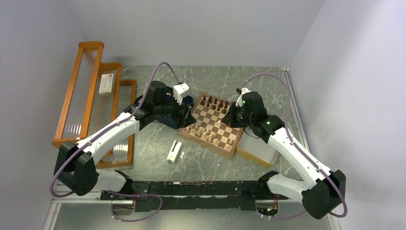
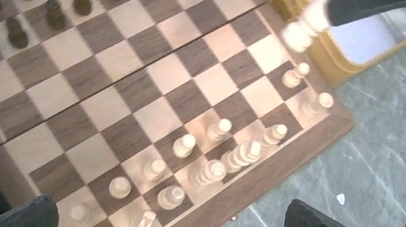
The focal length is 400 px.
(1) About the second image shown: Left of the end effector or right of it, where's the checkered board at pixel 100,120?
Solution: left
